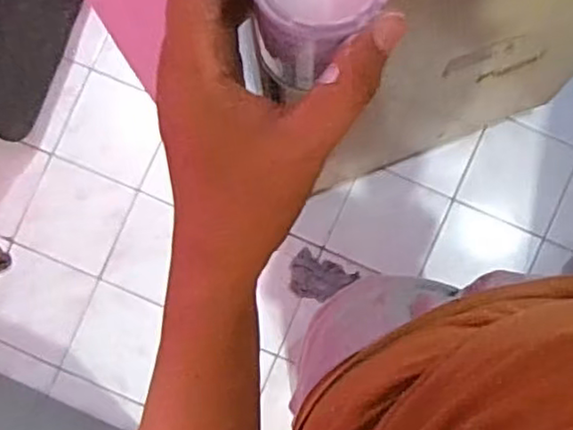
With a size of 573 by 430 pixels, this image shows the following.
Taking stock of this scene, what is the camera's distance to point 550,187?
2088 millimetres

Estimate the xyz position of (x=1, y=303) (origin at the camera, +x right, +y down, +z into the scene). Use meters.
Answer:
(-0.949, 0.299, 2.161)

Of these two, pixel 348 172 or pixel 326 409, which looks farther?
pixel 348 172

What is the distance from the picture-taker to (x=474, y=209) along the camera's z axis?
2105 millimetres

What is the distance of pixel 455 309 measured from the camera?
20.08 inches

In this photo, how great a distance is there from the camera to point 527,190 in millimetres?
2097

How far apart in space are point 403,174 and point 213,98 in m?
1.878

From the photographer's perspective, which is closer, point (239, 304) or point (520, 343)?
point (239, 304)

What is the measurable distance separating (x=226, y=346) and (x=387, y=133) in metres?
1.798

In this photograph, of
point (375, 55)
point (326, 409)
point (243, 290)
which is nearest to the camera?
point (375, 55)

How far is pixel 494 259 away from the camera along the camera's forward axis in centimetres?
210.0

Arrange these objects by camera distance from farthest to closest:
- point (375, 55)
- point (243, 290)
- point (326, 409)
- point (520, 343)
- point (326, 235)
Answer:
1. point (326, 235)
2. point (326, 409)
3. point (520, 343)
4. point (243, 290)
5. point (375, 55)

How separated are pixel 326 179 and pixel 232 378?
5.980ft

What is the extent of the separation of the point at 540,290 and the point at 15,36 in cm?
193.0

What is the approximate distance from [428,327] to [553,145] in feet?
5.759

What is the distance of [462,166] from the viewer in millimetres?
2092

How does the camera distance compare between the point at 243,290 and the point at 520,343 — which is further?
the point at 520,343

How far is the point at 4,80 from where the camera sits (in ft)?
6.859

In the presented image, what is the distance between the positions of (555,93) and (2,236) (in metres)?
1.822

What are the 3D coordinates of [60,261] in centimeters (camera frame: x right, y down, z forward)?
(-76.6, 16.3, 221.5)

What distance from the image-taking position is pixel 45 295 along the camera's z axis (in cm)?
217.6

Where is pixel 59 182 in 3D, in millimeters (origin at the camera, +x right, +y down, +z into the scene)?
(-747, -100, 2189)

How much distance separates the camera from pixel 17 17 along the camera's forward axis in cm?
202.5
